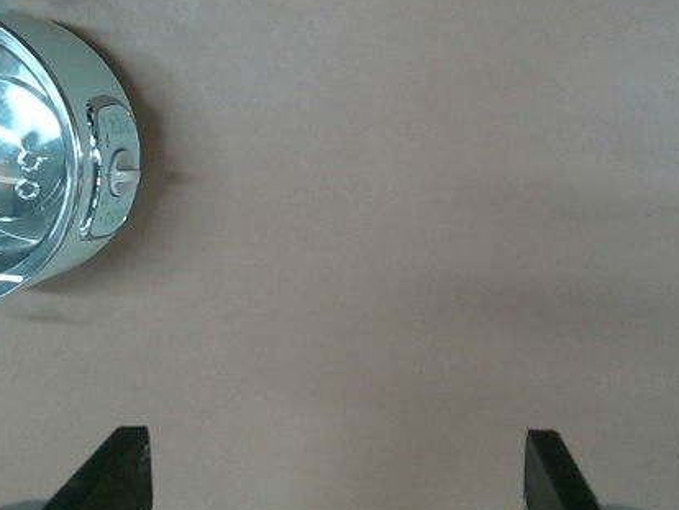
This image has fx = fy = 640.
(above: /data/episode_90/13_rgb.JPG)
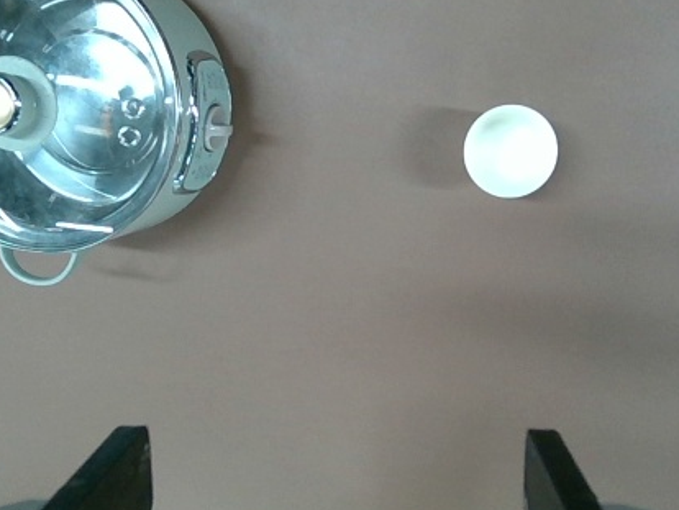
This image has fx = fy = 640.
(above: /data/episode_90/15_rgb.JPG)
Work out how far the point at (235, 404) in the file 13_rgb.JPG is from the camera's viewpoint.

The estimated depth of the point at (235, 404) in the file 13_rgb.JPG from the camera is 67.9 cm.

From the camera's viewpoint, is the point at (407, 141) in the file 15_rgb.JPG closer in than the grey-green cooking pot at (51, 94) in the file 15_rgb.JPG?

no

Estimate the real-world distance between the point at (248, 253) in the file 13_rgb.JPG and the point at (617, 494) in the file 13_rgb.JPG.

The distance separating the point at (248, 253) in the file 13_rgb.JPG and the point at (617, 494) in the file 13_rgb.JPG is roughly 46.6 cm.

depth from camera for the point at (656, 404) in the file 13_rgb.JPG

The point at (656, 404) in the file 13_rgb.JPG has a depth from the camera of 64.6 cm.

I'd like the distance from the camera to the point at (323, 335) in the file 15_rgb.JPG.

The depth at the point at (323, 335) in the file 15_rgb.JPG is 66.5 cm.

